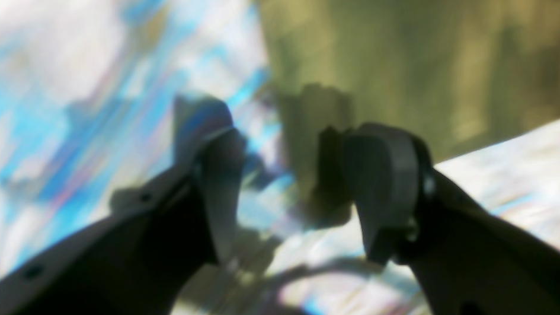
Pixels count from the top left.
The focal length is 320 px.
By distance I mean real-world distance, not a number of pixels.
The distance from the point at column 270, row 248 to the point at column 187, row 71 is 86 millimeters.
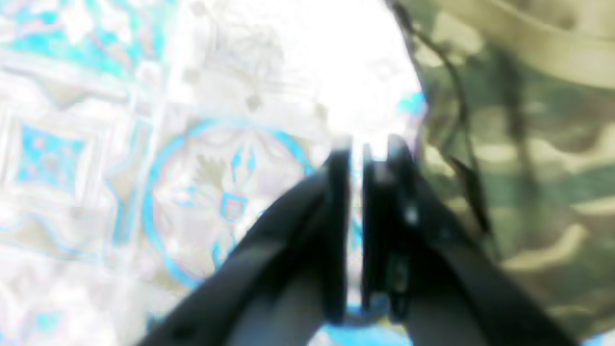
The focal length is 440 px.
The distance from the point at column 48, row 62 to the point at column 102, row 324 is 124 millimeters.
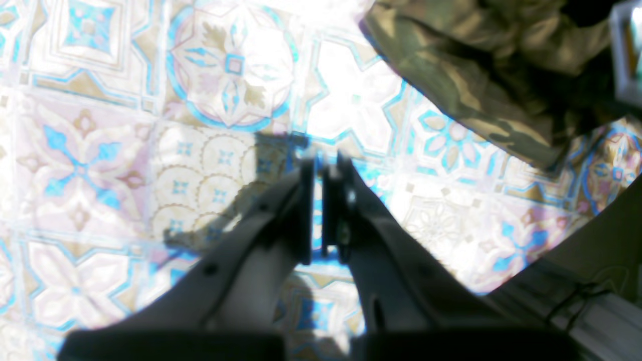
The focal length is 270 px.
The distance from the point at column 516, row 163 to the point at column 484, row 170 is 31 millimeters.
